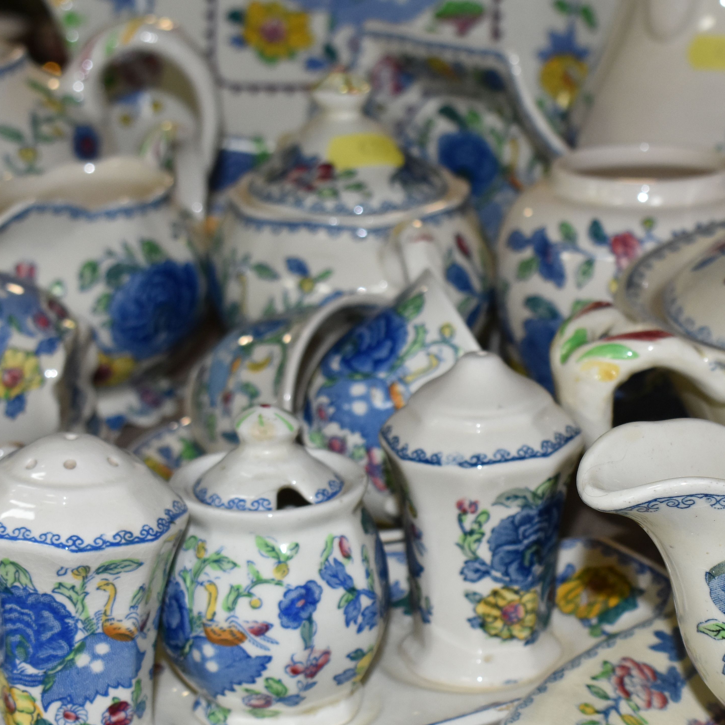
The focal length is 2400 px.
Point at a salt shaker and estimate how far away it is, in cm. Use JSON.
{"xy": [73, 609], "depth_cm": 55.3}
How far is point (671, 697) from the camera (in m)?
0.594
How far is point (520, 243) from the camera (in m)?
0.707
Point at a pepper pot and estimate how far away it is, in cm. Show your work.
Location: (481, 523)
Opposite edges: (478, 687), (484, 353)
Span in the image = √((484 − 478)² + (687 − 353)²) = 334 px
Physical span ≈ 8.5 cm
Distance from the camera = focal length × physical span ÷ span in the image = 2400 × 8.5 ÷ 334 = 61.1 cm
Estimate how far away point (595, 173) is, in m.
0.718
